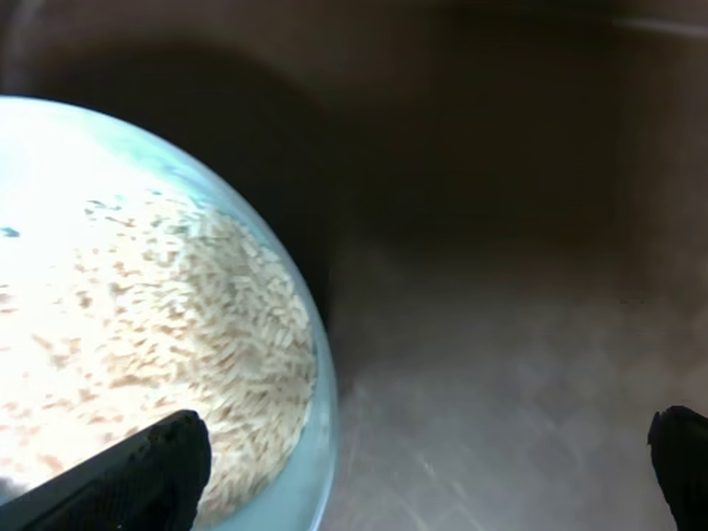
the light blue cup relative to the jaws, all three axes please 9.0 centimeters left, then 4.7 centimeters up, then 4.2 centimeters forward.
